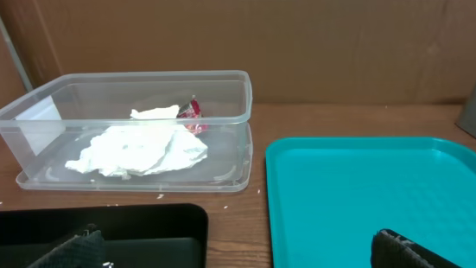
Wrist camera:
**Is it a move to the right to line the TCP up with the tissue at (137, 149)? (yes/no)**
no

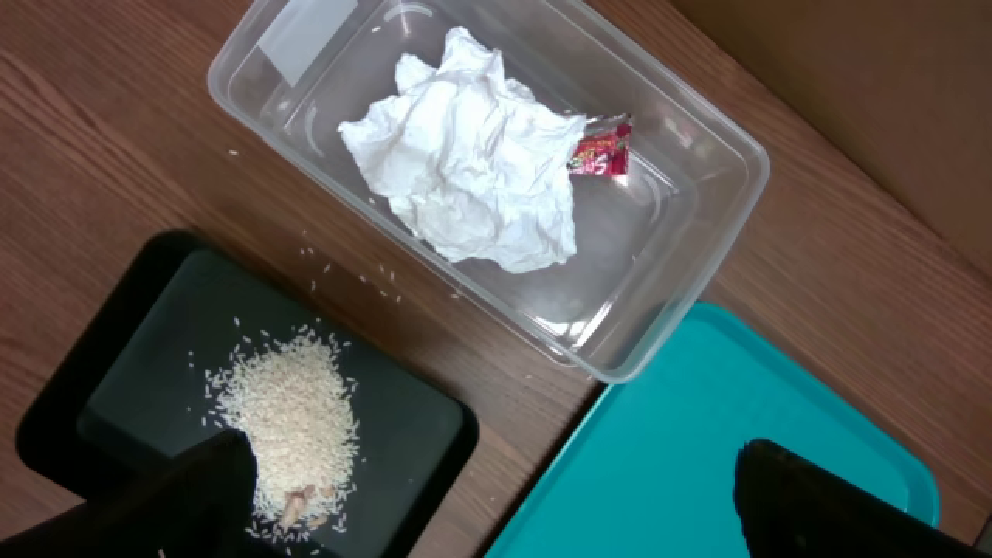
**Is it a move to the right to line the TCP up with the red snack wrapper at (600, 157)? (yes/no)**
yes

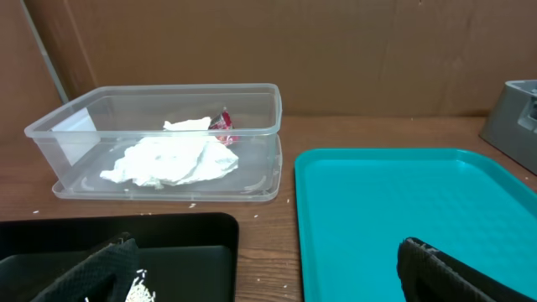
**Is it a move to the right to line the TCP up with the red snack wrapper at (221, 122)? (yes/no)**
no

